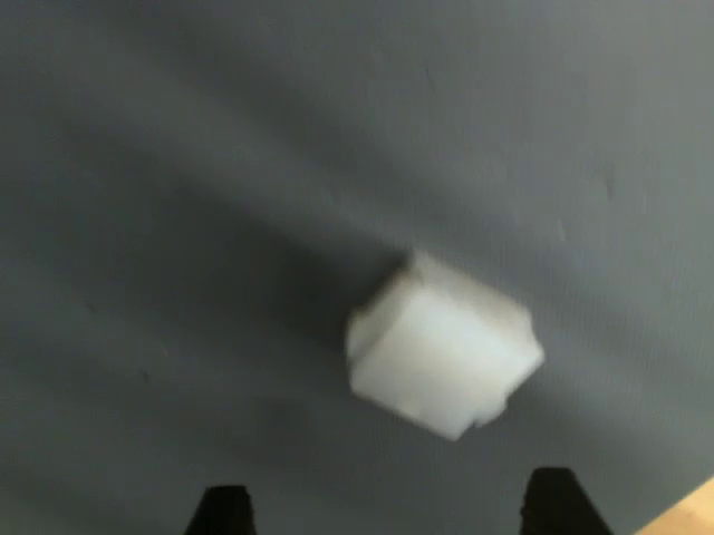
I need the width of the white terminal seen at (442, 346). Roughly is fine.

0.03 m.

